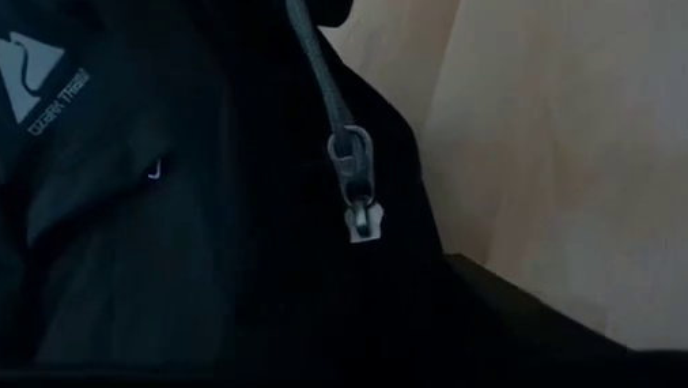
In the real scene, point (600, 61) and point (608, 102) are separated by 2.0 centimetres, point to point.
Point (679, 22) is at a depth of 17.1 centimetres.
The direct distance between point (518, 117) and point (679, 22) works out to 6.9 centimetres.
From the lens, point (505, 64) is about 20.4 centimetres away.
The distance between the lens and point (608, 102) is 17.4 centimetres.
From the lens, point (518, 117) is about 19.1 centimetres away.
